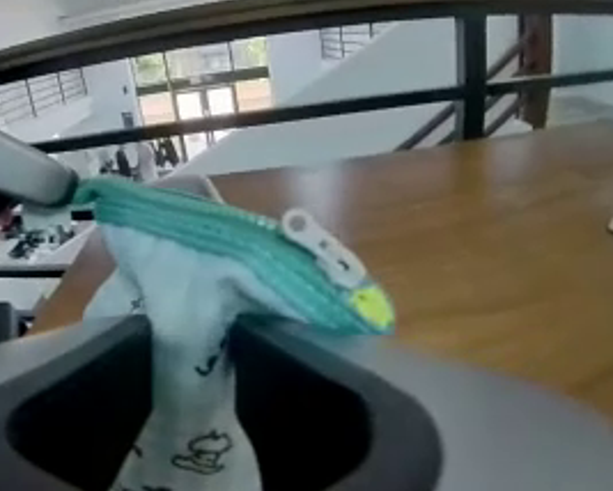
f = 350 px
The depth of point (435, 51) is two hundred eight centimetres.
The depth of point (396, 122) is two hundred twenty-five centimetres.
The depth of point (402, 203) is forty-six centimetres.
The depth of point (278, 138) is two hundred eleven centimetres.
